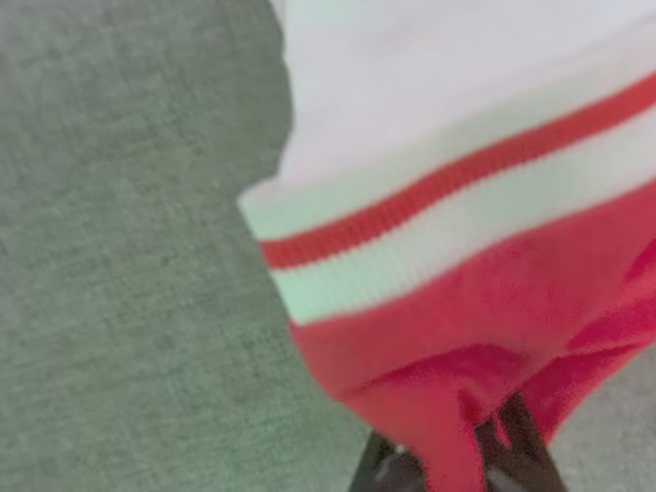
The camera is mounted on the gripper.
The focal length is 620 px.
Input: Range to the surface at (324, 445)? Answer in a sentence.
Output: The depth of the surface at (324, 445) is 12.5 cm.
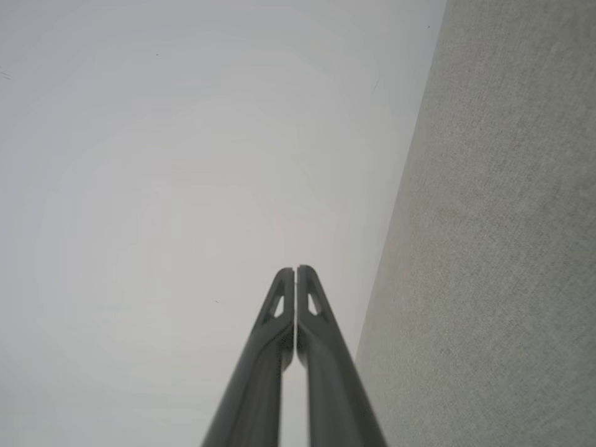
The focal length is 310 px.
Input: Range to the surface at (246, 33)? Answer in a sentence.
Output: The depth of the surface at (246, 33) is 47.8 cm.
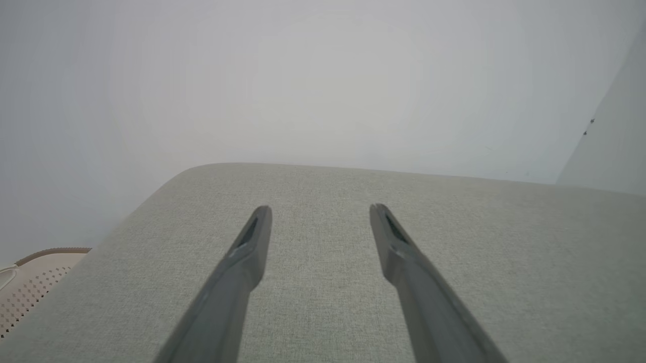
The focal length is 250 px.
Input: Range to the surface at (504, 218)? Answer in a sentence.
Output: The depth of the surface at (504, 218) is 35.3 cm.
